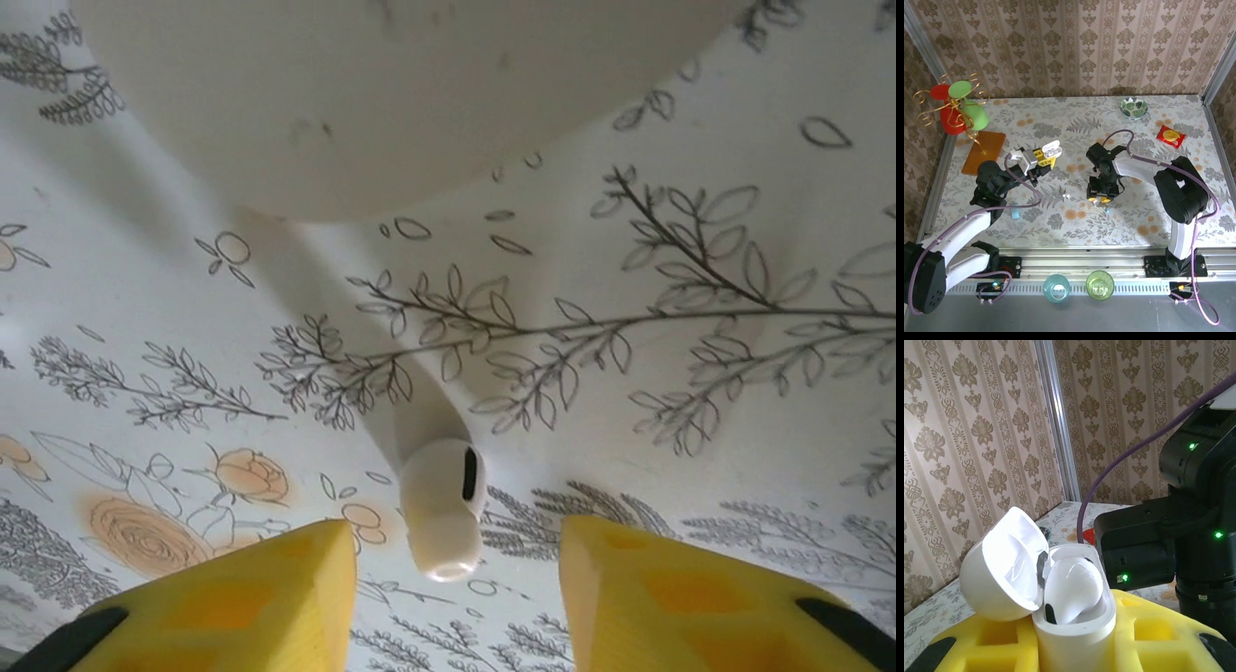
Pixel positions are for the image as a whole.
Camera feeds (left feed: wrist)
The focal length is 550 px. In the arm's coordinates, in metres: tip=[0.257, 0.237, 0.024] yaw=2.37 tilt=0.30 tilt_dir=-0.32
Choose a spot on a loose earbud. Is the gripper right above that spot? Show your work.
Loose earbud: pixel (444, 507)
Where the gripper would land: (458, 543)
Offset right in the image ≈ -0.003 m
Offset up in the image ≈ 0.005 m
Image right, in the arm's axes = (cos(yaw), sin(yaw)) = (cos(2.37), sin(2.37)) = (-0.717, 0.697)
Image up, in the arm's axes = (-sin(yaw), cos(yaw)) = (-0.697, -0.717)
Move = offset right × image right + offset up × image up = -0.003 × (-0.717, 0.697) + 0.005 × (-0.697, -0.717) = (-0.001, -0.006) m
Target = tip + move = (0.257, 0.237) + (-0.001, -0.006) = (0.256, 0.231) m
Distance to move = √((-0.001)² + (-0.006)²) = 0.006 m
Lined up (within 0.02 m)? 0.006 < 0.02, so yes
